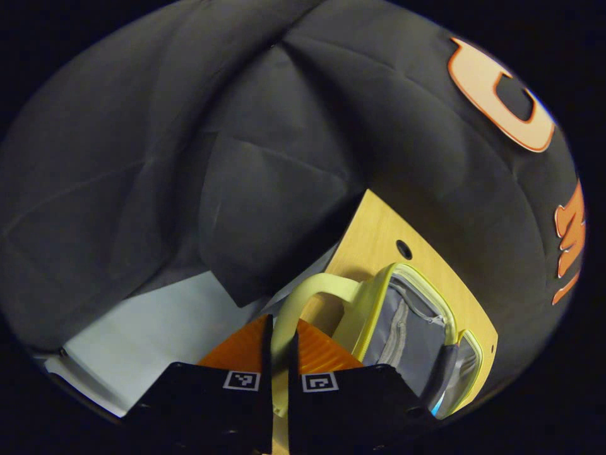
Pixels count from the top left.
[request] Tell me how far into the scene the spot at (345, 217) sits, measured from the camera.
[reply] 0.603m, roughly.
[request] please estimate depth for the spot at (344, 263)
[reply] 0.311m or so.
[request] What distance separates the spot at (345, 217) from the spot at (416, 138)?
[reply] About 0.332m apart.
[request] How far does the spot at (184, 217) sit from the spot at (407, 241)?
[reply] Looks like 0.642m.
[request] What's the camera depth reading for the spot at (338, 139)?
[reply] Roughly 0.462m.
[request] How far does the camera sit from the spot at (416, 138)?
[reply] Close to 0.362m.
